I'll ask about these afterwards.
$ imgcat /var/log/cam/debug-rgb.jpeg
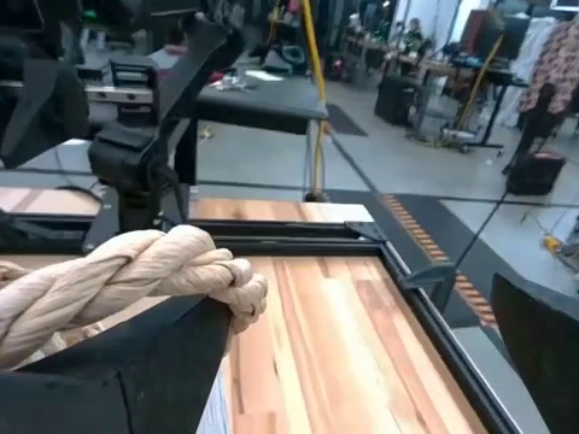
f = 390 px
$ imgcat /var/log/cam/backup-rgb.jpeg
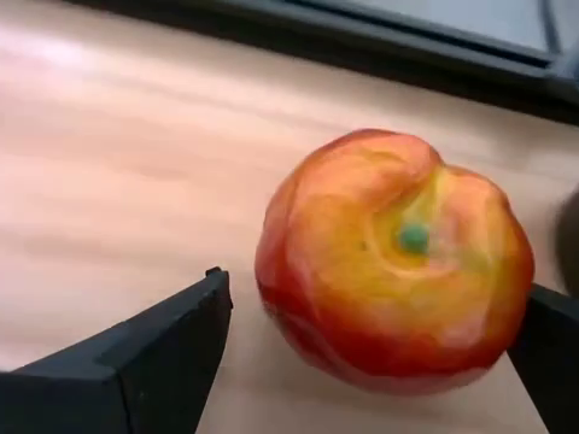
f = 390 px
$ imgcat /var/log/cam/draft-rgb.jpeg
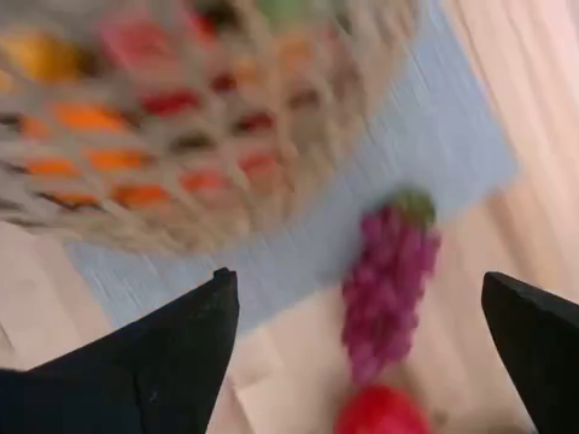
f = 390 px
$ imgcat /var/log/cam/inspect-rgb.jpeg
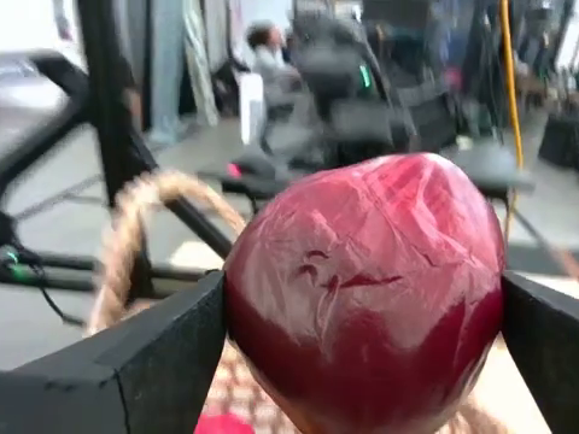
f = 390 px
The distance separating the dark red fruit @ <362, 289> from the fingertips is 2.6 centimetres.
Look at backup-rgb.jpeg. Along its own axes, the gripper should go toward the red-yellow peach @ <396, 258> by 0.1 centimetres right and 2.4 centimetres up.
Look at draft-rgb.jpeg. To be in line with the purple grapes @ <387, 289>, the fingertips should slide 3.0 centimetres right.
